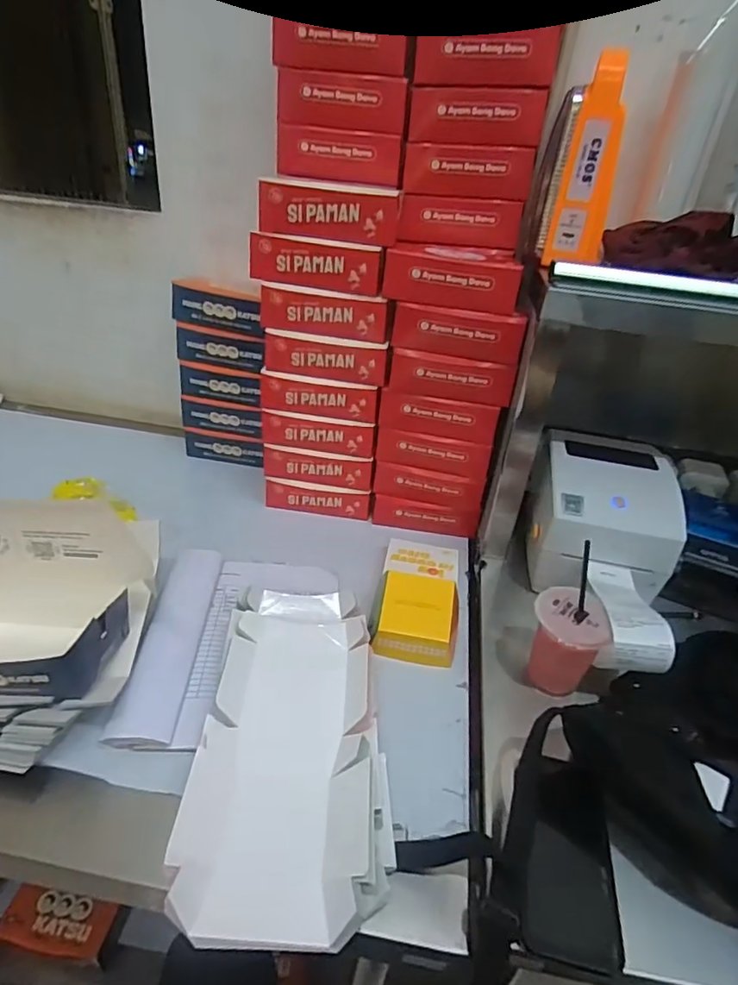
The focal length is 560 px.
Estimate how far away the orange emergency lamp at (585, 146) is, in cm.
67.7
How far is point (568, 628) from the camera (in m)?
0.600
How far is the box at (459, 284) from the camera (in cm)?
75.8
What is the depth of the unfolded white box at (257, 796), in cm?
58.0
